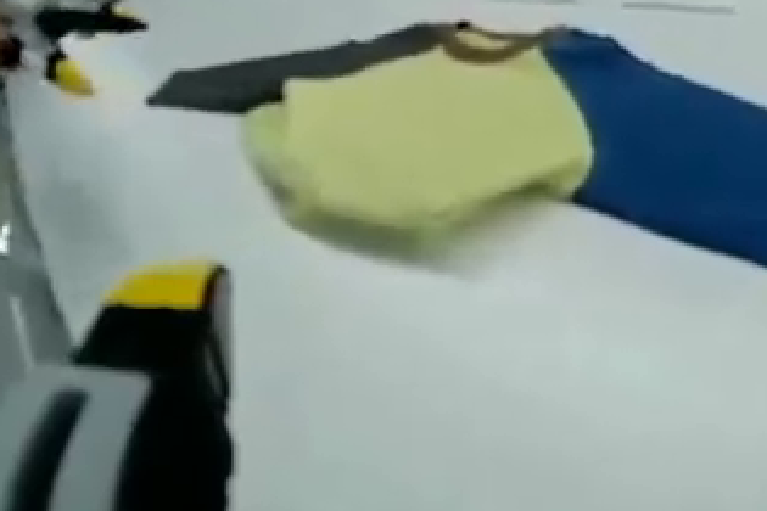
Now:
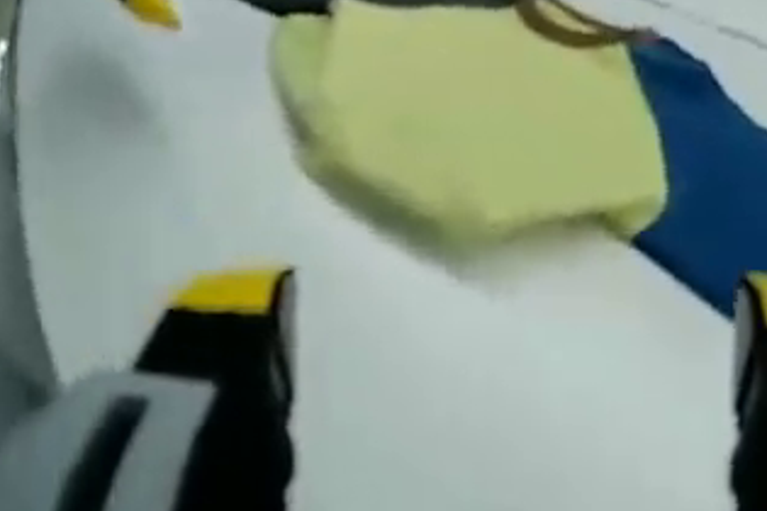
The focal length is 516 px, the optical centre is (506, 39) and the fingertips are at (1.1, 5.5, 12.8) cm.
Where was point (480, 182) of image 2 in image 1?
[427, 187]
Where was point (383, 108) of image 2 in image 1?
[341, 155]
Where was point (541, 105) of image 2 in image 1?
[472, 116]
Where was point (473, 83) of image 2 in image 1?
[411, 115]
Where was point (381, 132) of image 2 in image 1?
[341, 173]
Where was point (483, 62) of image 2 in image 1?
[417, 96]
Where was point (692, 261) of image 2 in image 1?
[631, 202]
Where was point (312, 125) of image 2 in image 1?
[284, 183]
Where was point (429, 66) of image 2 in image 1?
[372, 112]
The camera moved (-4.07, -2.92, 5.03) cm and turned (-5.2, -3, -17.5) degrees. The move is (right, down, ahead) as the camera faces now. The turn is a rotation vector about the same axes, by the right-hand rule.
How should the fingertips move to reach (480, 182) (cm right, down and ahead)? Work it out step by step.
In image 1: (427, 187)
Lens distortion: small
With the camera's turn undone = (427, 187) rotated by (5.2, 3, 17.5) degrees = (423, 112)
Parallax in y = 112 - 182 = -70 px
Pixels from centre = 112 - 39 = 73 px
Depth = (focal length · move down - pixels from centre · move ahead) / parallax = (516 · (-2.92) - 73 · 5.03) / (-70) = (-1506.72 - 367.19) / (-70) = -1873.91 / (-70) = 26.8 cm
Right of the camera ≈ -1.4 cm
Down from the camera ≈ 7.6 cm
Offset = (right, down, depth) - fingertips = (-1.4, 7.6, 26.8) - (1.1, 5.5, 12.8) = (-2.5, 2.1, 14.0) cm
Between the fingers? no
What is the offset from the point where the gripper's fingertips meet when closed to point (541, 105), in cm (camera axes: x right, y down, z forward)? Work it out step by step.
In image 1: (472, 116)
Lens distortion: small
With the camera's turn undone = (472, 116) rotated by (5.2, 3, 17.5) degrees = (485, 60)
Parallax in x = 485 - 541 = -56 px
Pixels from centre = 485 - 506 = -21 px
Depth = (focal length · move right - pixels from centre · move ahead) / parallax = (516 · (-4.07) - (-21) · 5.03) / (-56) = (-2100.12 - (-105.63)) / (-56) = -1994.49 / (-56) = 35.6 cm
Right of the camera = (x - centre x) · depth / focal length = (541 - 506) · 35.6 / 516 = 2.4 cm
Down from the camera = (y - centre y) · depth / focal length = (105 - 39) · 35.6 / 516 = 4.6 cm
Offset = (right, down, depth) - fingertips = (2.4, 4.6, 35.6) - (1.1, 5.5, 12.8) = (1.3, -0.9, 22.8) cm
Between the fingers? no
